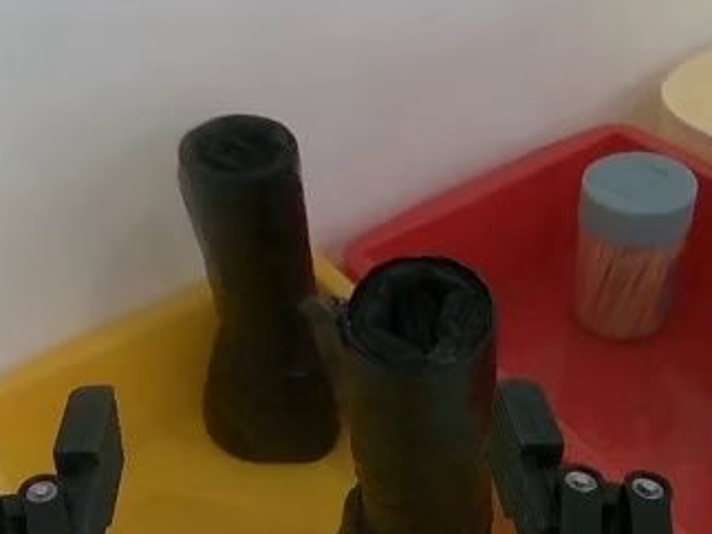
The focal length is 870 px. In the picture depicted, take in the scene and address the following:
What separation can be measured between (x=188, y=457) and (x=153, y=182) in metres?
0.13

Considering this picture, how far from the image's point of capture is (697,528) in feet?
1.18

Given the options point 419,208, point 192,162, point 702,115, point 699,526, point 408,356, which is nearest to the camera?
point 408,356

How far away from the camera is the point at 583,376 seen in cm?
43.2

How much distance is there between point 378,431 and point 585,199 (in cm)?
21.9

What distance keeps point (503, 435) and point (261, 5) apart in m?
0.24

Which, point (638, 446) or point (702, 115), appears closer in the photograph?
point (638, 446)

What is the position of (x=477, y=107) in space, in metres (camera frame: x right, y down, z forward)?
(0.060, -0.079, 0.449)

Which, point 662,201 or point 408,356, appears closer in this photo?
point 408,356

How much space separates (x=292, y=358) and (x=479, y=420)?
5.23 inches

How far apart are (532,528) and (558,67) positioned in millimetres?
360

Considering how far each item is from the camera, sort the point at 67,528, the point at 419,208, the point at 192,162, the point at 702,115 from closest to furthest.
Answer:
the point at 67,528 < the point at 192,162 < the point at 419,208 < the point at 702,115

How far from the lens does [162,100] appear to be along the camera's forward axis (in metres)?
0.35

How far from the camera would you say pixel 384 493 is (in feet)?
0.83

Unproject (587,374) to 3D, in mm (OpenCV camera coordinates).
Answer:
(112, 53, 433)

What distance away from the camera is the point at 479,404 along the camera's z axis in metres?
0.23

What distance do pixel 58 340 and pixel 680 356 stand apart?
29.6cm

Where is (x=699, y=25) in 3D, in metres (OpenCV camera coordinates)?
(0.194, -0.136, 0.521)

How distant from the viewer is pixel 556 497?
0.15m

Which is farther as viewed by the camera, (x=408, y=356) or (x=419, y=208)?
(x=419, y=208)

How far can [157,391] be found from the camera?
40.2 centimetres

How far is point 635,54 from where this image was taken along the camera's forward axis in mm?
501

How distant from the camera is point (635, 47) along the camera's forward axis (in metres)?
0.50
